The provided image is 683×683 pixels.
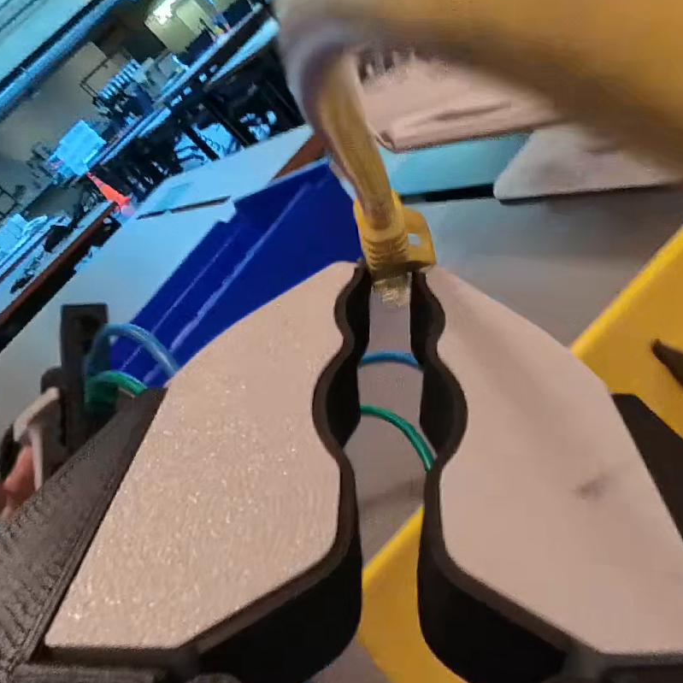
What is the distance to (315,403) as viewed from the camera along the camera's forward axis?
9.4 centimetres

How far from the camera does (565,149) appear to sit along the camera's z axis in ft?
1.784

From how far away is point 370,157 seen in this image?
105 mm

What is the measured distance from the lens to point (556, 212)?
501mm

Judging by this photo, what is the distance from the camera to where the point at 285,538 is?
75mm

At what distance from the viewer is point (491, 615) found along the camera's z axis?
6.8 centimetres

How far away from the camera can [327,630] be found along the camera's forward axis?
0.245ft
